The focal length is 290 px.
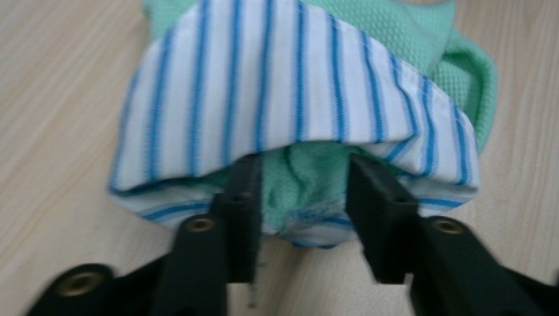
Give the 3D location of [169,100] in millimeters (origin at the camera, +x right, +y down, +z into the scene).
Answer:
(-40, -21, 107)

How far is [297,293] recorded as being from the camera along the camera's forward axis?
4.94 inches

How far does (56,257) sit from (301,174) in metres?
0.11

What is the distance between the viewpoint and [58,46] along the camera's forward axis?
16.0 centimetres

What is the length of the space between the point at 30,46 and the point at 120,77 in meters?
0.06

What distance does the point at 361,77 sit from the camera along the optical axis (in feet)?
0.33

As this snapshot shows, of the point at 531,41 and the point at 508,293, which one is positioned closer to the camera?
the point at 508,293

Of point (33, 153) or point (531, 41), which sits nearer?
point (33, 153)

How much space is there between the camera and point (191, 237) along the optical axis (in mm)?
64

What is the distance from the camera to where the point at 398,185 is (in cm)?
7.8

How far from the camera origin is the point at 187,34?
0.400 ft

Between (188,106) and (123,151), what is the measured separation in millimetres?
27

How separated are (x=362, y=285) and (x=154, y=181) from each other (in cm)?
9.6

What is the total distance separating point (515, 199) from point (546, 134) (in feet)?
0.14

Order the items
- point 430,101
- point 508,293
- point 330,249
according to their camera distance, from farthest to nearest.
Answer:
point 330,249 > point 430,101 > point 508,293

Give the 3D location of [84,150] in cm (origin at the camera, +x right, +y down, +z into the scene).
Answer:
(-9.5, -0.4, 14.2)

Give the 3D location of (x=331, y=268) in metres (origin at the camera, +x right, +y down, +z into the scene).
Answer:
(0.023, 0.049, 0.129)

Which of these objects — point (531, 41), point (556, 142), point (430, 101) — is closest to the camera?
point (430, 101)

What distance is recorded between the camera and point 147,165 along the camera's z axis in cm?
9.8

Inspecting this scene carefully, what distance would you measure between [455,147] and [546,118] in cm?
10.0

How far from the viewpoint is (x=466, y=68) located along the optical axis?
0.15 metres

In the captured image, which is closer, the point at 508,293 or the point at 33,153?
the point at 508,293

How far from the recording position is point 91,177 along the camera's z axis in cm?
13.8
